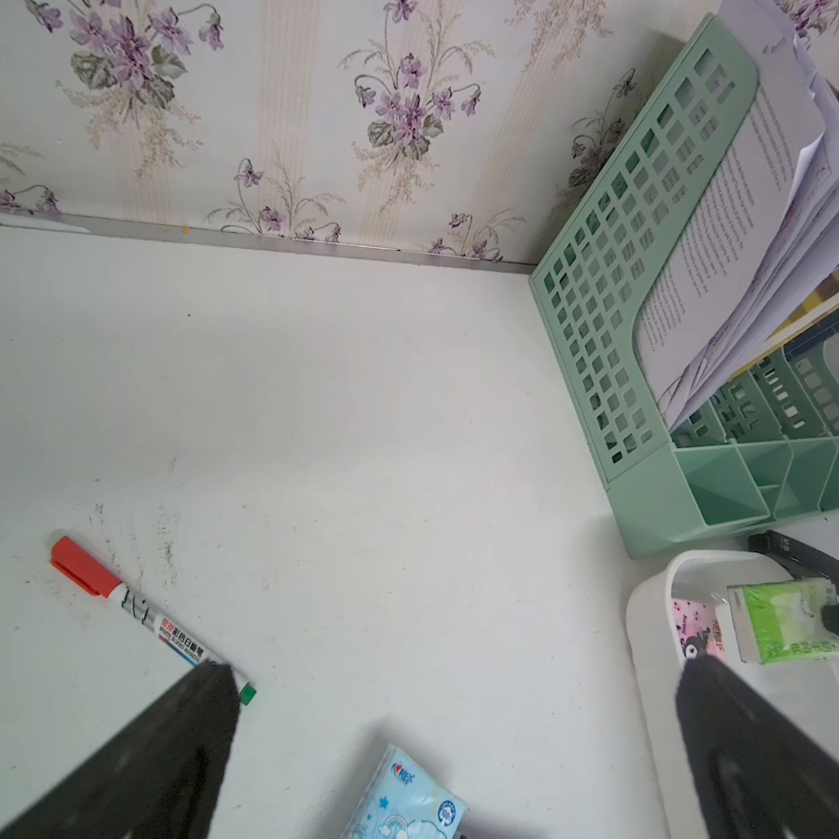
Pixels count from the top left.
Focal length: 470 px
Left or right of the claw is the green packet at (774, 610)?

right

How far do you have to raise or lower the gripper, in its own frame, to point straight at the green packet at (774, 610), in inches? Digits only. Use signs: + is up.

-8.1

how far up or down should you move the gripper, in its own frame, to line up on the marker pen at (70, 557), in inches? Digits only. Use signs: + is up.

-4.2

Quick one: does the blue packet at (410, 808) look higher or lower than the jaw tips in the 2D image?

lower

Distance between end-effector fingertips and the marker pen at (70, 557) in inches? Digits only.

11.4

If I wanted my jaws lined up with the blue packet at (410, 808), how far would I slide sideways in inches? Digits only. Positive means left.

1.1

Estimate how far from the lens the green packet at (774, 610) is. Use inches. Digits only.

14.5

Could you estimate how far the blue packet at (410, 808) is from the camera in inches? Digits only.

10.4

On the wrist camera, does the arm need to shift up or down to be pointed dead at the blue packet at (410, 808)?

down

